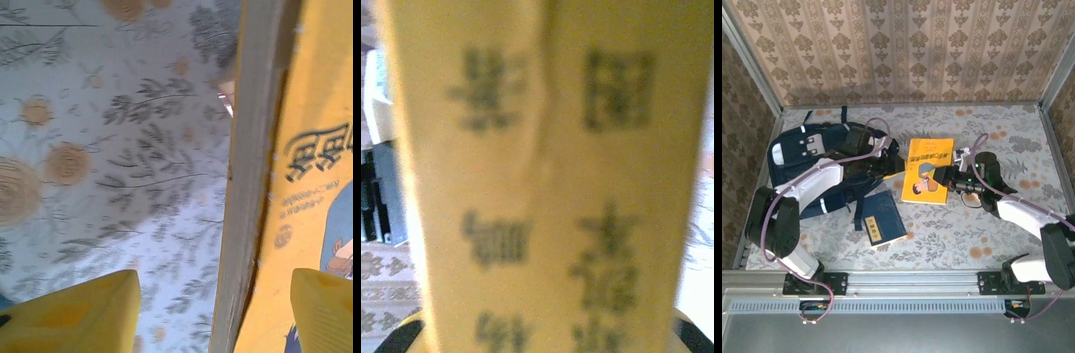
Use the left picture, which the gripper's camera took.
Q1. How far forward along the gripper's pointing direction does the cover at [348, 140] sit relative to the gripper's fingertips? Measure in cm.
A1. 3.3 centimeters or so.

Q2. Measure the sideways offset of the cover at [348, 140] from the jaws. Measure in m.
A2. Approximately 0.050 meters right.

